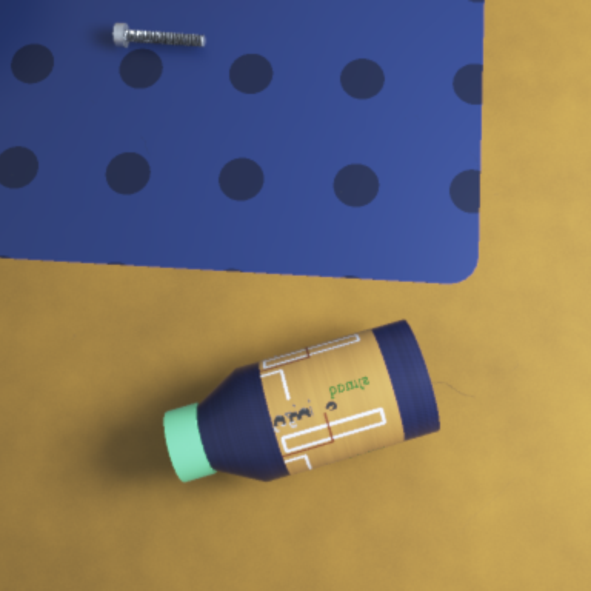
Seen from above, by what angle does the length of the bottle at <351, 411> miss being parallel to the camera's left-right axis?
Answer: 16 degrees.
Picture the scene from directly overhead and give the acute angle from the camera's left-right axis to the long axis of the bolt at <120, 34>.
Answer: 6 degrees.
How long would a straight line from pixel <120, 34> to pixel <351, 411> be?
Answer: 21.8cm.
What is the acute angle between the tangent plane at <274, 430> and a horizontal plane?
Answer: 14 degrees.
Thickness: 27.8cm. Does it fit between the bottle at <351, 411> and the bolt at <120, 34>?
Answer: Nope.
